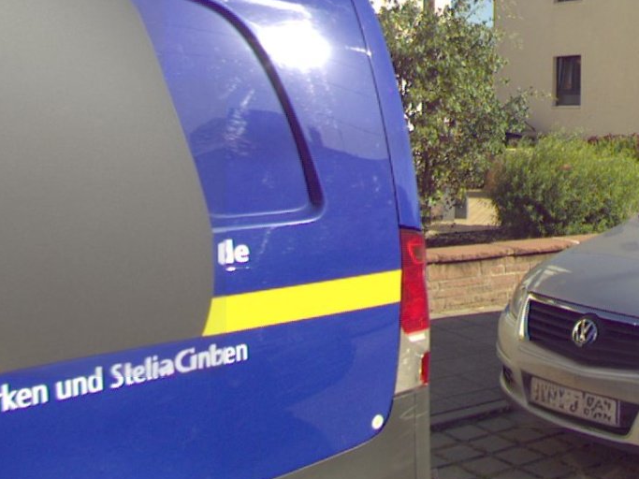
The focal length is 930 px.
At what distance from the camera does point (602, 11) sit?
22.5 meters

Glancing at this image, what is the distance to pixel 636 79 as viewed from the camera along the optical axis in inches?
854

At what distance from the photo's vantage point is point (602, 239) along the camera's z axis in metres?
4.40

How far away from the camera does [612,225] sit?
15.7ft

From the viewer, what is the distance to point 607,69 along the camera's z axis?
22.5 metres

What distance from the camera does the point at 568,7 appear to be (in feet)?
77.0

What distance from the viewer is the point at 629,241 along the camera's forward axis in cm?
435

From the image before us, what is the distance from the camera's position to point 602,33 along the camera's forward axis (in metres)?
22.5
